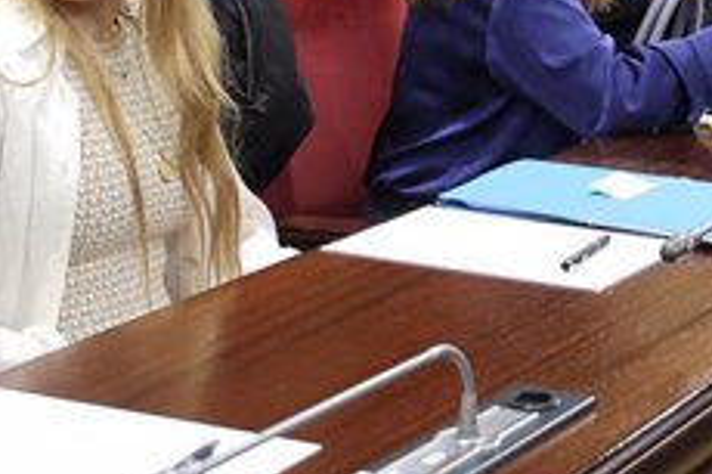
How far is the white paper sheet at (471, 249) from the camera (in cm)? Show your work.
Edges: (366, 228), (649, 269)
True size ≈ 27.3 cm
Size in the image = √((649 - 366)² + (269 - 228)²) = 286 px
Focal length ≈ 2400 px
Distance from the camera = focal length × true size / size in the image = 2400 × 27.3 / 286 = 229.1 cm
